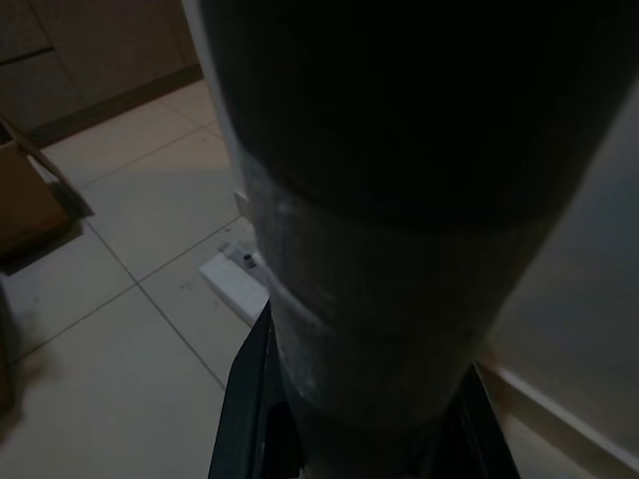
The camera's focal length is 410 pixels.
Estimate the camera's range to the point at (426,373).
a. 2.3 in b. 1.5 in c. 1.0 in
a. 2.3 in
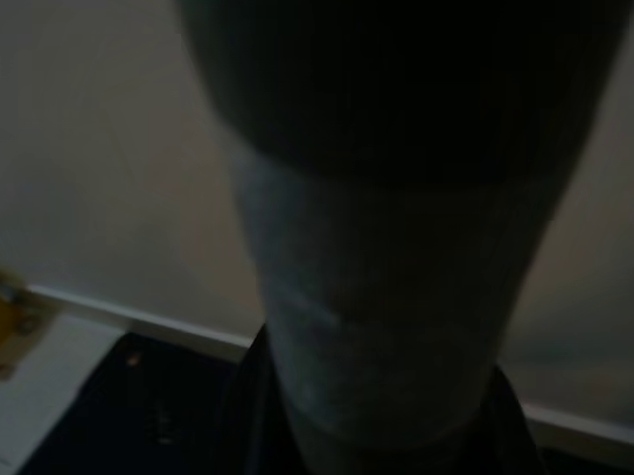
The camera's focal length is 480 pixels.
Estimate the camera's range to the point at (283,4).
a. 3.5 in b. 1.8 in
a. 3.5 in
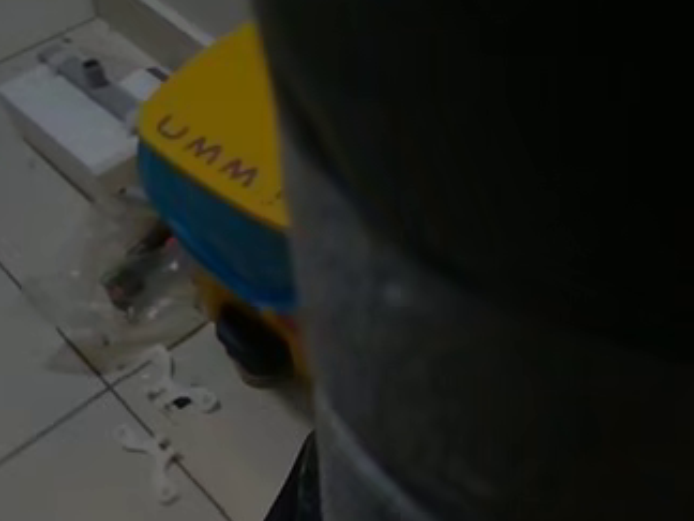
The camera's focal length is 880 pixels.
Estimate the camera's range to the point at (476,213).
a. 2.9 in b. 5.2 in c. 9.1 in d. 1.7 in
d. 1.7 in
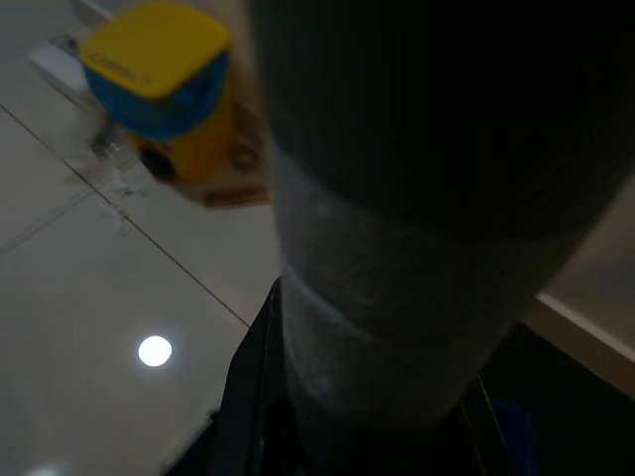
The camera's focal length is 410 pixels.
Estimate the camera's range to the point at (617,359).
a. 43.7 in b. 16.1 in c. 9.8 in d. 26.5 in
d. 26.5 in
